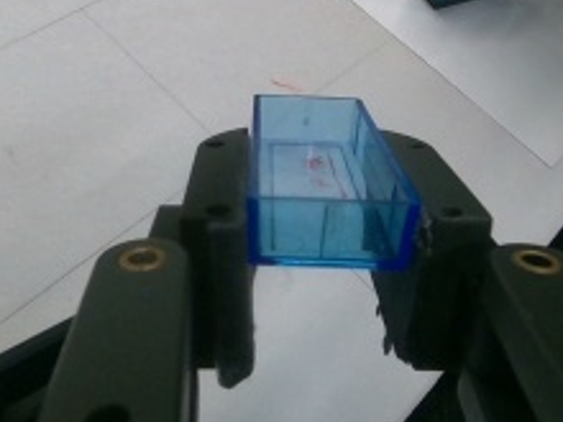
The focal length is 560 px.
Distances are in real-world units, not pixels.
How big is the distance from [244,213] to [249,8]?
0.610ft

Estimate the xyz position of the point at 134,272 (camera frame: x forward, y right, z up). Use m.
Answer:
(0.076, -0.020, -0.008)

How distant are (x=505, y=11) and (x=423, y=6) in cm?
4.4

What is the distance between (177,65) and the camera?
22.6 cm

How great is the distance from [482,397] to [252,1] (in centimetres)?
21.3

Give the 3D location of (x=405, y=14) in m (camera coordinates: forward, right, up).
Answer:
(0.266, 0.058, 0.093)

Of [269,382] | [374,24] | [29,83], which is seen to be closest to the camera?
[269,382]

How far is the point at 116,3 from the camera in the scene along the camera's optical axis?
9.30 inches

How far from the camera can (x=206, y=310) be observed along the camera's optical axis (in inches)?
3.44

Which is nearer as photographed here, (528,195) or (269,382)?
(269,382)

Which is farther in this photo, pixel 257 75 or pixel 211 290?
pixel 257 75

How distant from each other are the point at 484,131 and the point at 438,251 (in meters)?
0.171

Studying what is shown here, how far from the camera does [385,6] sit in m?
0.265

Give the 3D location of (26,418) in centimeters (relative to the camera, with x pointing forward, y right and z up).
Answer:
(6.7, -3.1, -2.6)

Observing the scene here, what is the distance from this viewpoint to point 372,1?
266mm

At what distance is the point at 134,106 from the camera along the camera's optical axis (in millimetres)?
213

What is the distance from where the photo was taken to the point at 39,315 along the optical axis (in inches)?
6.65

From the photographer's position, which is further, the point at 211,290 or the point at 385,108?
the point at 385,108

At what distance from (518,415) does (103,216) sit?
0.488ft

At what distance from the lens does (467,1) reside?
27.7 cm

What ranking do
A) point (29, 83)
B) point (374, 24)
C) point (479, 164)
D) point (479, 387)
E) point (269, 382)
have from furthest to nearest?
1. point (374, 24)
2. point (479, 164)
3. point (29, 83)
4. point (269, 382)
5. point (479, 387)

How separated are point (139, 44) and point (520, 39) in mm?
179

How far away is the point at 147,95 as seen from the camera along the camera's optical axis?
8.52 inches
